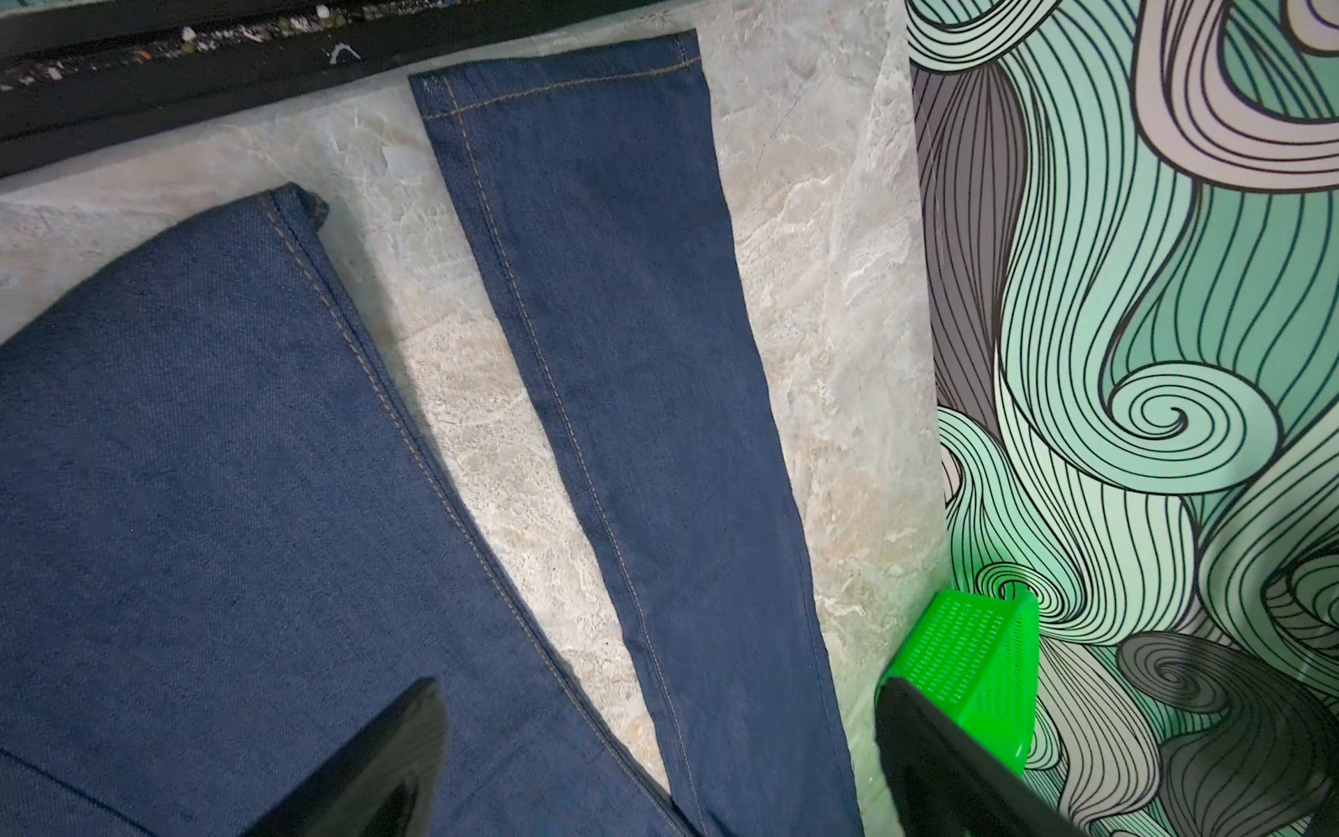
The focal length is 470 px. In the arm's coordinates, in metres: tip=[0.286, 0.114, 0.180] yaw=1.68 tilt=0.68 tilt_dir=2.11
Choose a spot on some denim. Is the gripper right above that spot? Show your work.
Denim: pixel (574, 149)
Going straight down, the gripper lands at: (442, 483)
Offset right in the image ≈ 0.075 m
Offset up in the image ≈ 0.153 m
Image right, in the arm's axes = (cos(yaw), sin(yaw)) = (cos(1.68), sin(1.68)) = (-0.109, 0.994)
Image up, in the arm's axes = (-sin(yaw), cos(yaw)) = (-0.994, -0.109)
Move = offset right × image right + offset up × image up = 0.075 × (-0.109, 0.994) + 0.153 × (-0.994, -0.109) = (-0.160, 0.058) m
Target = tip + move = (0.286, 0.114) + (-0.160, 0.058) = (0.126, 0.172) m
Distance to move = √((-0.160)² + 0.058²) = 0.170 m
Lined up (within 0.02 m)? 0.170 ≥ 0.02, so no
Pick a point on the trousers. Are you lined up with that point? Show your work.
Trousers: pixel (248, 565)
Going straight down, the gripper lands at: (442, 483)
Offset right in the image ≈ -0.074 m
Offset up in the image ≈ -0.018 m
Image right, in the arm's axes = (cos(yaw), sin(yaw)) = (cos(1.68), sin(1.68)) = (-0.109, 0.994)
Image up, in the arm's axes = (-sin(yaw), cos(yaw)) = (-0.994, -0.109)
Move = offset right × image right + offset up × image up = -0.074 × (-0.109, 0.994) + (-0.018) × (-0.994, -0.109) = (0.026, -0.072) m
Target = tip + move = (0.286, 0.114) + (0.026, -0.072) = (0.312, 0.042) m
Distance to move = √(0.026² + (-0.072)²) = 0.077 m
Lined up (within 0.02 m)? 0.077 ≥ 0.02, so no
